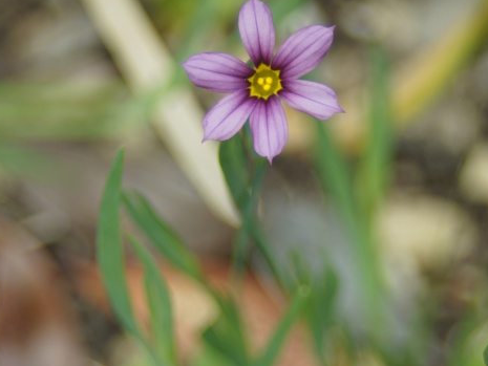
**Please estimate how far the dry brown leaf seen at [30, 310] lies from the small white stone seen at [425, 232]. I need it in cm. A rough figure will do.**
5 centimeters.

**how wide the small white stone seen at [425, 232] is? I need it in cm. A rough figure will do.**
1 centimeter.

